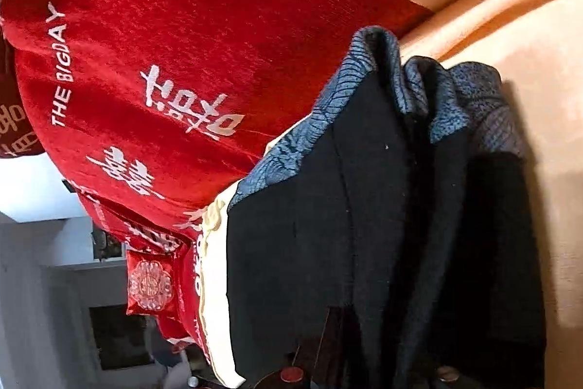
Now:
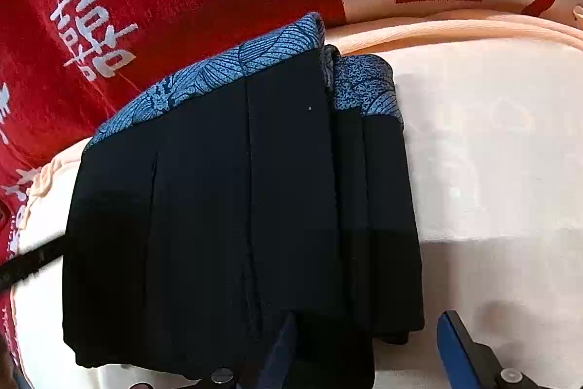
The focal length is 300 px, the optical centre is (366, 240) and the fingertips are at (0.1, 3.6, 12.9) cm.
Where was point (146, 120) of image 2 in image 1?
[280, 181]
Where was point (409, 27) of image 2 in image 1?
out of view
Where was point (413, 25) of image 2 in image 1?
out of view
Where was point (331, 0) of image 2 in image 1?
[393, 2]
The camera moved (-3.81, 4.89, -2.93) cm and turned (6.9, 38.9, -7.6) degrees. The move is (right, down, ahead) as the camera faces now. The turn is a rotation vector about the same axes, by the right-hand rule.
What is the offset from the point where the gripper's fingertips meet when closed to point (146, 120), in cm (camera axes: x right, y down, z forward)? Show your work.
Match in image 1: (280, 181)
Lens distortion: too large to triangulate
Depth by eye: about 15.4 cm
Right of the camera: about -15.3 cm
Down from the camera: about -8.3 cm
Offset = (right, down, depth) - fingertips = (-15.3, -8.3, 15.4) - (0.1, 3.6, 12.9) = (-15.4, -11.9, 2.5) cm
Would the fingertips close on that exact spot? no
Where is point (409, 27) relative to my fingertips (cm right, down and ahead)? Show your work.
Match in image 1: out of view, so can't triangulate
Depth by eye: about 19.3 cm
Right of the camera: about 3.5 cm
Down from the camera: about -17.0 cm
Offset = (right, down, depth) - fingertips = (3.5, -17.0, 19.3) - (0.1, 3.6, 12.9) = (3.4, -20.6, 6.4) cm
Would the fingertips close on that exact spot? no
